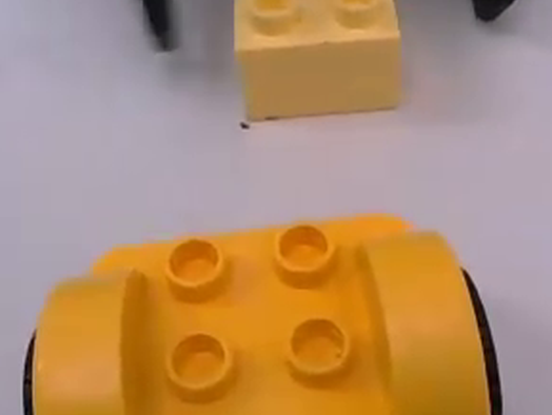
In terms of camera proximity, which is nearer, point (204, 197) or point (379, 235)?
point (379, 235)

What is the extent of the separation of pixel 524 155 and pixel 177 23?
88 millimetres

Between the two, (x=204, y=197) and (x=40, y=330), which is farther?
(x=204, y=197)

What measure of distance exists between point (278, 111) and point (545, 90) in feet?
0.186

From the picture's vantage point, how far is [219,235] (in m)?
0.116

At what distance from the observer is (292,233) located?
11.2cm

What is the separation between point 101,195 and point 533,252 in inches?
3.29

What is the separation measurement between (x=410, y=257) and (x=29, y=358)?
5.3 centimetres

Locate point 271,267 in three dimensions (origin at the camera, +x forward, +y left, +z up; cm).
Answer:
(11.1, 0.1, -0.9)

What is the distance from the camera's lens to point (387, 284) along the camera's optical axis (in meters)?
0.096

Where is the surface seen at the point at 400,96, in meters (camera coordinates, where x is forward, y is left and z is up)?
(0.160, -0.027, 0.023)

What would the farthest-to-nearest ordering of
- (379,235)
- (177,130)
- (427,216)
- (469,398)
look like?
(177,130) > (427,216) > (379,235) > (469,398)

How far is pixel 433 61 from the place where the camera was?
0.167 meters

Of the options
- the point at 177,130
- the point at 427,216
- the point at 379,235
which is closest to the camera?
the point at 379,235

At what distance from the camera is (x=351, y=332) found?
0.333 feet

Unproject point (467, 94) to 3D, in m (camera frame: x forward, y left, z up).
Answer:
(0.159, -0.041, 0.024)

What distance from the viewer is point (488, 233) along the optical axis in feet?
0.447

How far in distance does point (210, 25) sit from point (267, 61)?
39 millimetres

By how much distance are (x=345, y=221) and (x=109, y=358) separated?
0.139 feet

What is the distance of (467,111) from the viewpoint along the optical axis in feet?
0.512

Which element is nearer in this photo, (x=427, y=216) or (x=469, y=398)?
(x=469, y=398)

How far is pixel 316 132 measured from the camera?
0.156m

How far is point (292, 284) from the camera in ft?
0.354
